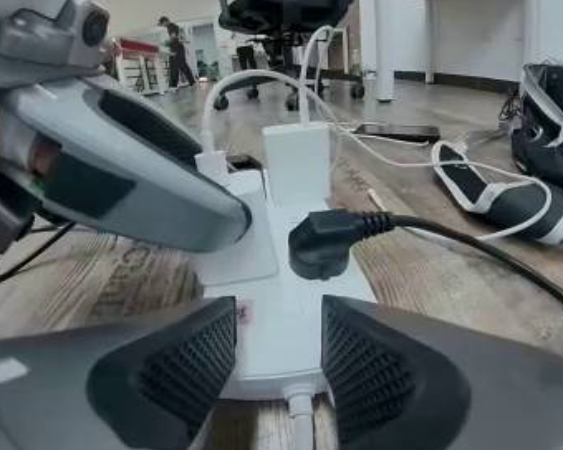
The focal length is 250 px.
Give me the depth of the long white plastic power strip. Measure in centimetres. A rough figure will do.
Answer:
12 centimetres or so.
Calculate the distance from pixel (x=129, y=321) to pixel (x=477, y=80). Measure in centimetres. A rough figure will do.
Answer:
It comes to 203 centimetres.
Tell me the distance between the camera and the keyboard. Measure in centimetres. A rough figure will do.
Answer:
This image doesn't seem to have a keyboard in it.
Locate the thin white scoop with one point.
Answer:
I can't spot any thin white scoop.
